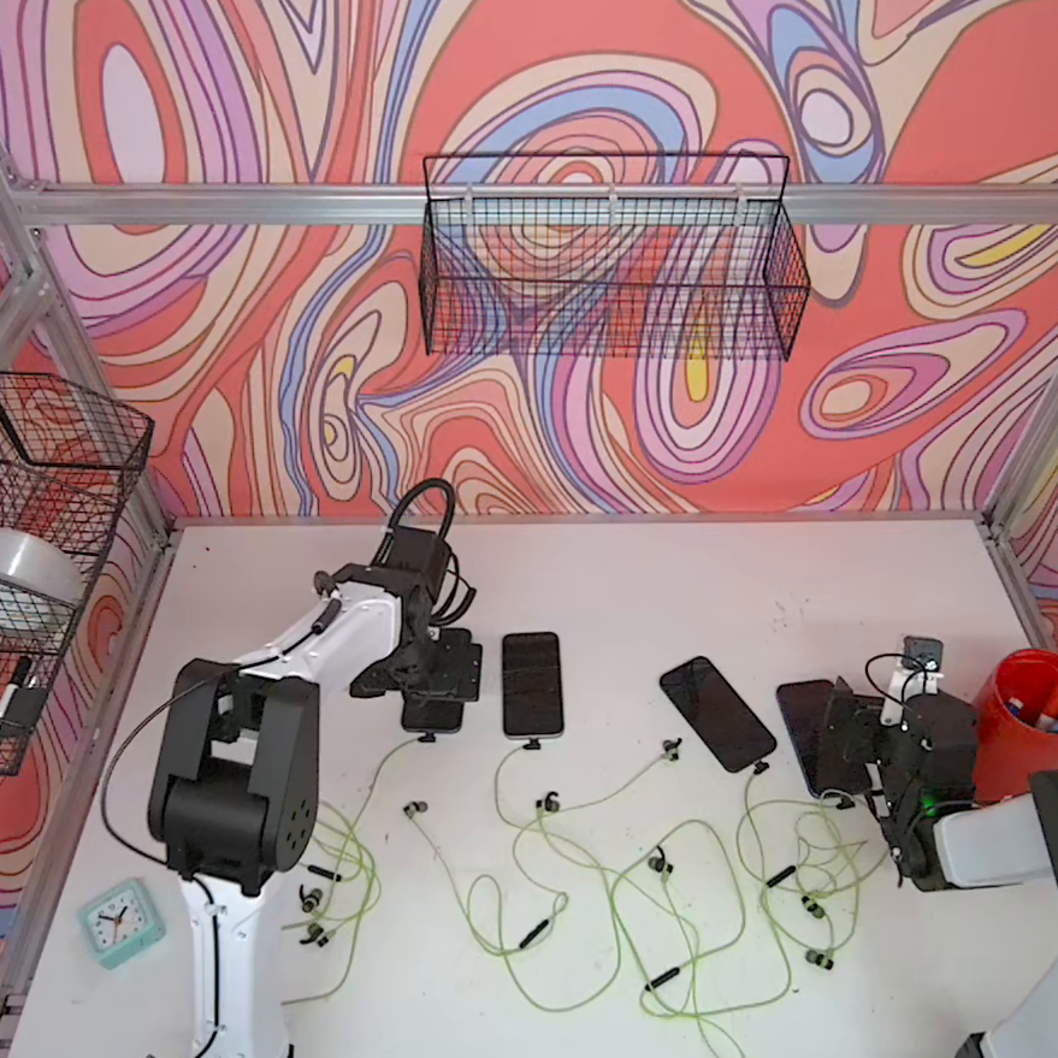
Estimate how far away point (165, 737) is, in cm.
56.4
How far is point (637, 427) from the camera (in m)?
1.16
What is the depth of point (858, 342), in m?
1.06
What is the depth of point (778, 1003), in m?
0.84
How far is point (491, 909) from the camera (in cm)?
88.2
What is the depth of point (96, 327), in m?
1.02
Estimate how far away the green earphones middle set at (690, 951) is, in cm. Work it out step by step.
True span ≈ 12.1 cm
Edges: (632, 967), (748, 935)
Apparent span = √((748 − 632)² + (967 − 935)²) = 120 px
Focal length ≈ 880 px
Depth = focal length × true span ÷ apparent span = 880 × 12.1 ÷ 120 = 88.7 cm
